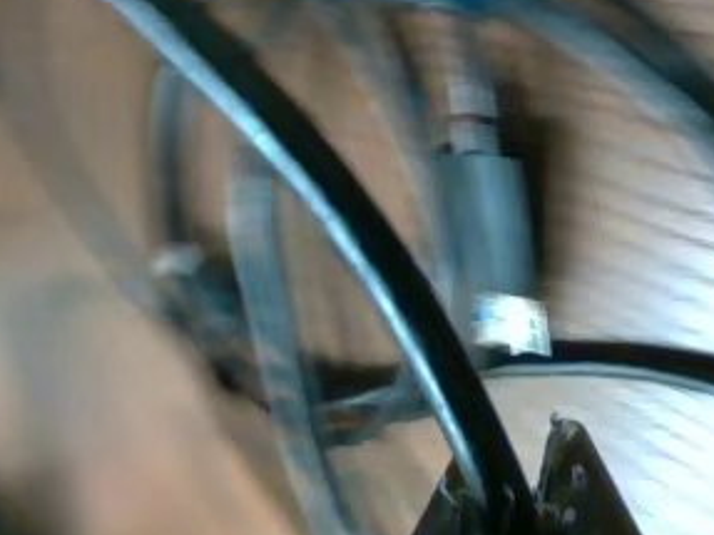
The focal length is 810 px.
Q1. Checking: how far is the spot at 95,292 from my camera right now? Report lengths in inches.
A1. Maybe 12.1 inches.

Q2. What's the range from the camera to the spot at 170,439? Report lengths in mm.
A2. Looks like 288 millimetres.

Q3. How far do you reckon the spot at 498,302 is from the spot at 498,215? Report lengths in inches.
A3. Around 0.6 inches, point to point.

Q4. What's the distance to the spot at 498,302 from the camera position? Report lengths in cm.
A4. 14.4 centimetres.

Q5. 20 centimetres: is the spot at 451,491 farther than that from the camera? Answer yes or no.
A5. No.

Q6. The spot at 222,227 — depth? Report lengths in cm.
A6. Approximately 22.2 centimetres.

